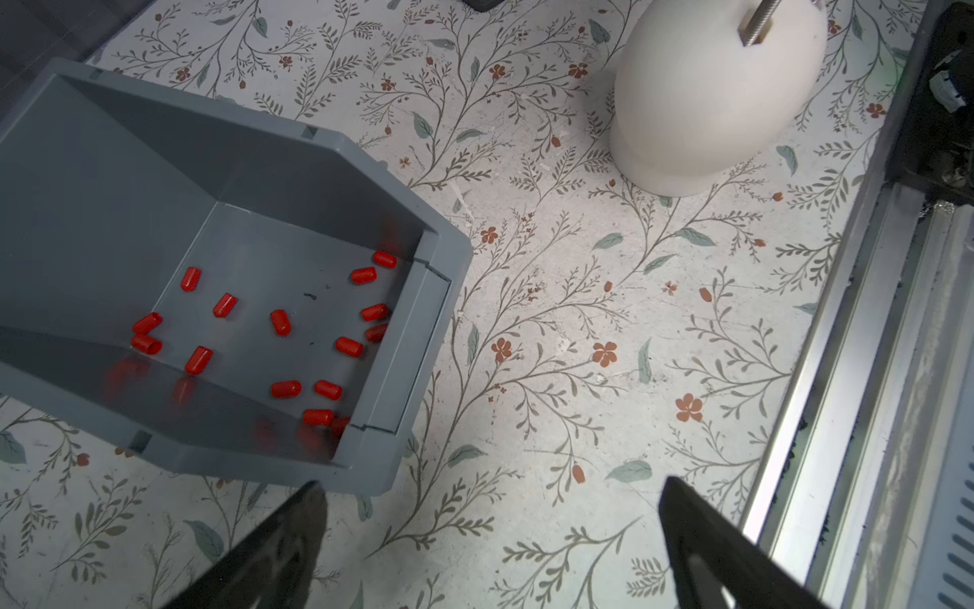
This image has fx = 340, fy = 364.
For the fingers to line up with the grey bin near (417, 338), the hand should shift 4.1 centimeters to the left.
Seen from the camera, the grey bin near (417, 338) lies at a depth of 19.9 centimeters.
